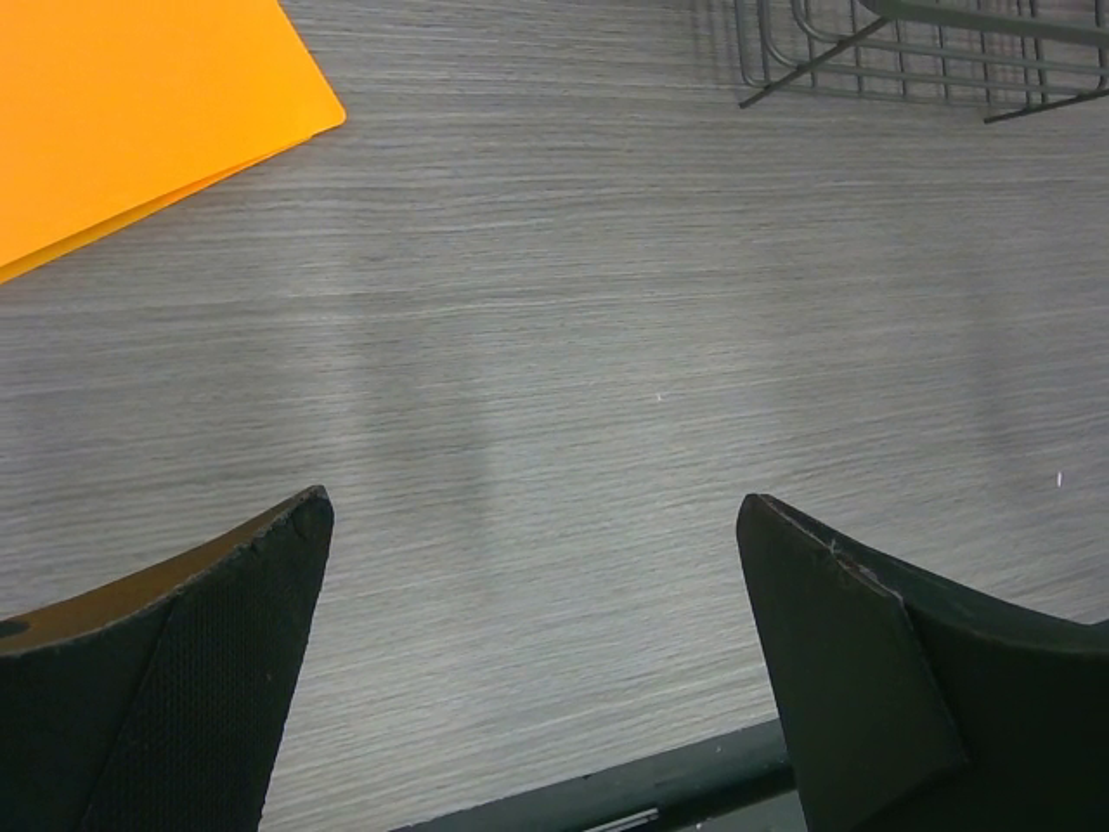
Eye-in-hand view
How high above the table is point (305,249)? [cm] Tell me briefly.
It's 0.0 centimetres up.
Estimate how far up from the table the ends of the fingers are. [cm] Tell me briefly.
The tips are 16.0 centimetres up.
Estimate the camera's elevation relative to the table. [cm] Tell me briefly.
The camera is at 30.3 centimetres.
